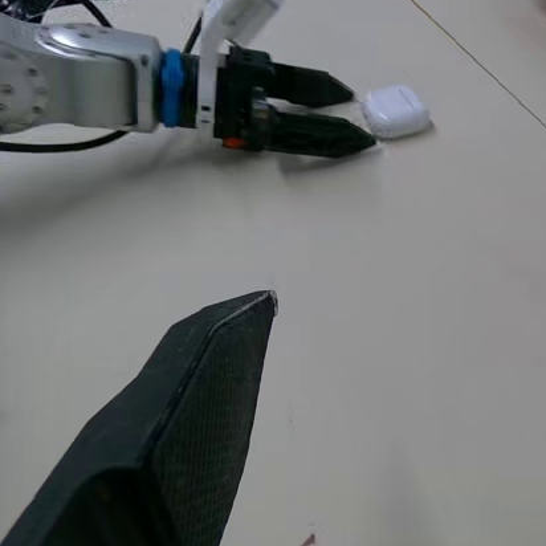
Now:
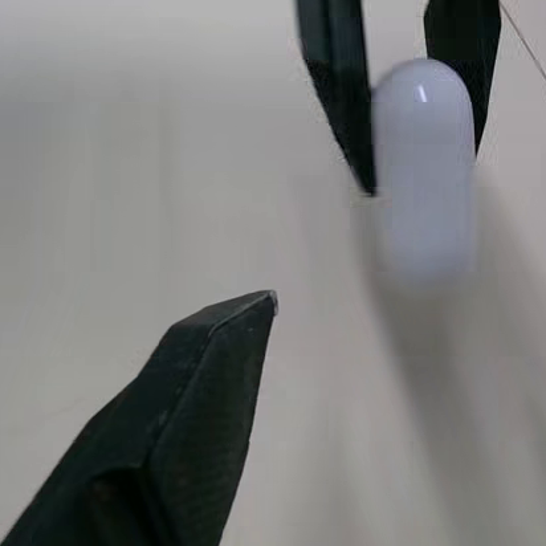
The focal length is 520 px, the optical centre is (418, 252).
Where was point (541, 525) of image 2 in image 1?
[520, 376]
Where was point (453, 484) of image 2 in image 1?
[445, 362]
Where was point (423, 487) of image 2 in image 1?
[420, 367]
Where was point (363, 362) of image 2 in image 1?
[361, 295]
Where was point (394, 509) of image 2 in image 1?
[398, 385]
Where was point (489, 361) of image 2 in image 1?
[463, 275]
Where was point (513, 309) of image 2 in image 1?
[478, 237]
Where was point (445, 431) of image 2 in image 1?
[433, 328]
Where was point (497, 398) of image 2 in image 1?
[473, 299]
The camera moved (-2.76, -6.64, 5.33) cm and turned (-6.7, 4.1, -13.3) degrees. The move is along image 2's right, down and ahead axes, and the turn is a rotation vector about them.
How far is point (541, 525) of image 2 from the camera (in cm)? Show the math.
In image 1: (520, 376)
Lens distortion: small
Without the rotation = (520, 376) rotated by (6.7, -4.1, 13.3) degrees = (457, 328)
Parallax in y = 328 - 525 = -197 px
Pixels from centre = 328 - 252 = 76 px
Depth = (focal length · move down - pixels from centre · move ahead) / parallax = (520 · (-6.64) - 76 · 5.33) / (-197) = (-3452.8 - 405.08) / (-197) = -3857.88 / (-197) = 19.6 cm
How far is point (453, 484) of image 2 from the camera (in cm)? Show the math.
In image 1: (445, 362)
Lens distortion: small
Without the rotation = (445, 362) rotated by (6.7, -4.1, 13.3) degrees = (389, 299)
Parallax in y = 299 - 484 = -185 px
Pixels from centre = 299 - 252 = 47 px
Depth = (focal length · move down - pixels from centre · move ahead) / parallax = (520 · (-6.64) - 47 · 5.33) / (-185) = (-3452.8 - 250.51) / (-185) = -3703.31 / (-185) = 20.0 cm
